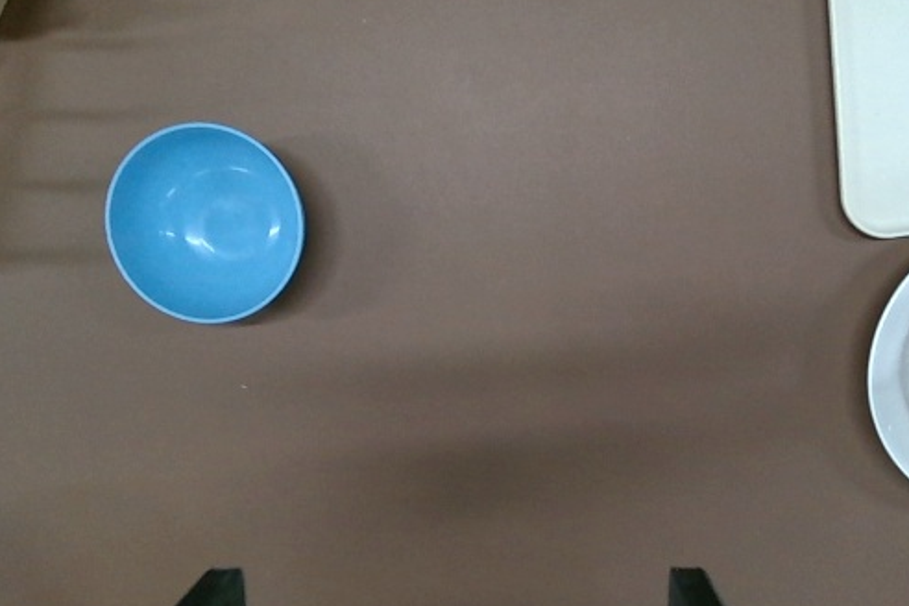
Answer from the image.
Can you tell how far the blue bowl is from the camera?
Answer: Around 51.8 cm.
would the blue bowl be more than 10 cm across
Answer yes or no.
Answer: yes
